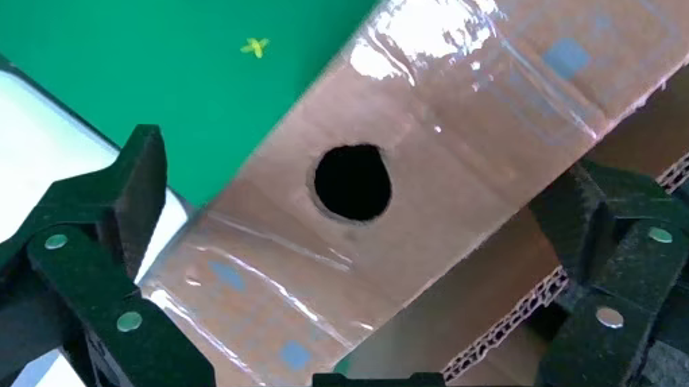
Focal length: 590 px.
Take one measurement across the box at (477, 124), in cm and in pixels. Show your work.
True size ≈ 4.9 cm
Opposite edges: (376, 7), (537, 192)
Size in the image = √((537 - 376)² + (192 - 7)²) = 245 px
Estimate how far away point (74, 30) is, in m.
0.39
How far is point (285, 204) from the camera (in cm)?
13.0
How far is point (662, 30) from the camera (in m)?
0.10
